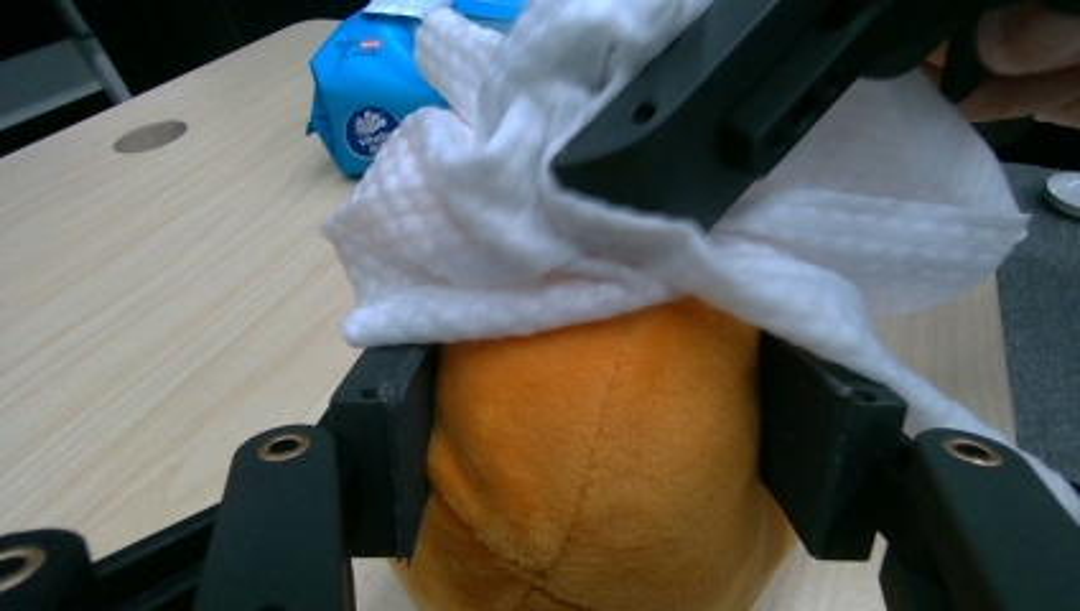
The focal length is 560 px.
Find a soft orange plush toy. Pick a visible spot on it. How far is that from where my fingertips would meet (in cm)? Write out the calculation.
Where the fingertips would meet: at (587, 342), depth: about 11.4 cm
Soft orange plush toy: at (597, 459), depth: about 7.2 cm
Ahead = object depth - fingertip depth = 7.2 - 11.4 = -4.2 cm
Right of the fingertips: about -0.2 cm
Down from the fingertips: about 1.2 cm
Straight-line distance = sqrt(ahead^2 + right^2 + down^2) = sqrt((-4.2)^2 + (-0.2)^2 + 1.2^2) = 4.4 cm
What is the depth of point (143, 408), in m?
0.216
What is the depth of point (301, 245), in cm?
28.6
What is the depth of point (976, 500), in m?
0.056
